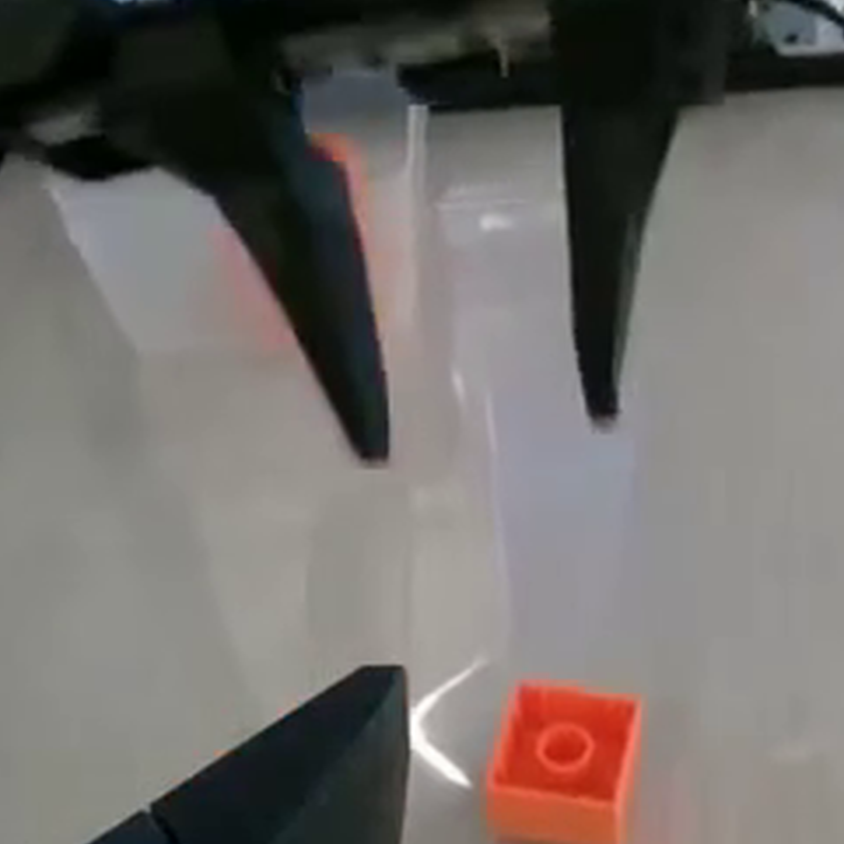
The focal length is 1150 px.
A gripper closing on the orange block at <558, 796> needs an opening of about 32 mm.
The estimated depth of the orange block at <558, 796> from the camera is 260 mm.
